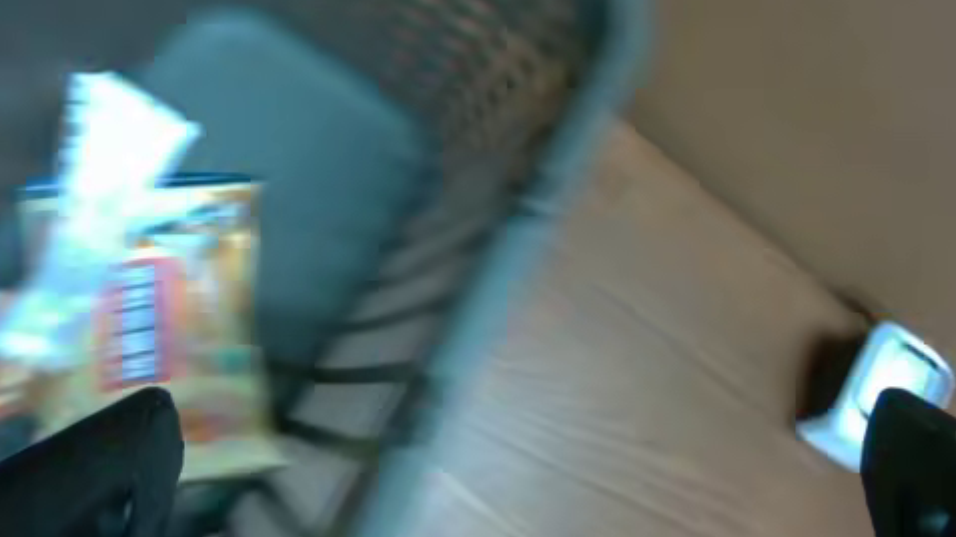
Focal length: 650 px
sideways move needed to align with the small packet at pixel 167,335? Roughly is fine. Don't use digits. Twenty-two centimetres to the left
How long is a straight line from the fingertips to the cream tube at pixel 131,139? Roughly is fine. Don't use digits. Forty-two centimetres
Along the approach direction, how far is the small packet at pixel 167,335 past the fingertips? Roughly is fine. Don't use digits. Twenty-six centimetres
